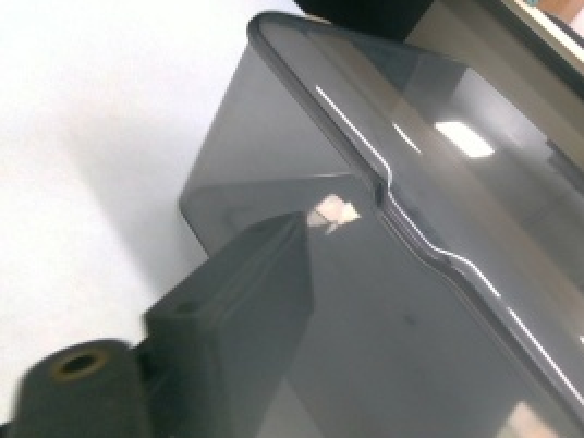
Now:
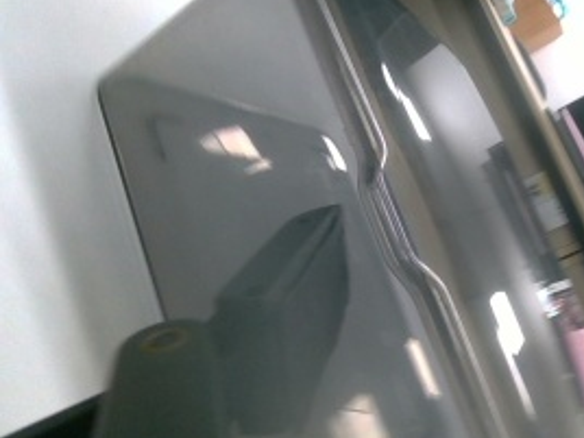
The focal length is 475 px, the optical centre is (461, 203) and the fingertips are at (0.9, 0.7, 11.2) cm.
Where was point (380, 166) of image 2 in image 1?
[387, 185]
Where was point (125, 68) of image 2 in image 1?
[191, 183]
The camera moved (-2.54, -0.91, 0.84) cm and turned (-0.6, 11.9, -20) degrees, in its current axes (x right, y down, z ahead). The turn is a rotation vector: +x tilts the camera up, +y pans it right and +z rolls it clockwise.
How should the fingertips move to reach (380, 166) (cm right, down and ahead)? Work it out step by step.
Same point in image 1: (387, 185)
Lens distortion: small
Without the rotation = (387, 185) rotated by (0.6, -11.9, 20) degrees = (295, 136)
Parallax in x = 295 - 380 = -85 px
Pixels from centre = 295 - 461 = -166 px
Depth = (focal length · move right - pixels from centre · move ahead) / parallax = (475 · (-2.54) - (-166) · 0.84) / (-85) = (-1206.5 - (-139.44)) / (-85) = -1067.06 / (-85) = 12.6 cm
Right of the camera = (x - centre x) · depth / focal length = (380 - 461) · 12.6 / 475 = -2.1 cm
Down from the camera = (y - centre y) · depth / focal length = (166 - 203) · 12.6 / 475 = -1.0 cm
Offset = (right, down, depth) - fingertips = (-2.1, -1.0, 12.6) - (0.9, 0.7, 11.2) = (-3.0, -1.7, 1.4) cm
Between the fingers? no
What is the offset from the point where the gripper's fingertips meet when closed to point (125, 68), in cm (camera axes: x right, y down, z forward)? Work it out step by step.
Same point in image 1: (191, 183)
Lens distortion: small
Without the rotation = (191, 183) rotated by (0.6, -11.9, 20) degrees = (72, 50)
Parallax in x = 72 - 125 = -53 px
Pixels from centre = 72 - 461 = -389 px
Depth = (focal length · move right - pixels from centre · move ahead) / parallax = (475 · (-2.54) - (-389) · 0.84) / (-53) = (-1206.5 - (-326.76)) / (-53) = -879.74 / (-53) = 16.6 cm
Right of the camera = (x - centre x) · depth / focal length = (125 - 461) · 16.6 / 475 = -11.7 cm
Down from the camera = (y - centre y) · depth / focal length = (68 - 203) · 16.6 / 475 = -4.7 cm
Offset = (right, down, depth) - fingertips = (-11.7, -4.7, 16.6) - (0.9, 0.7, 11.2) = (-12.6, -5.4, 5.4) cm
Between the fingers? no
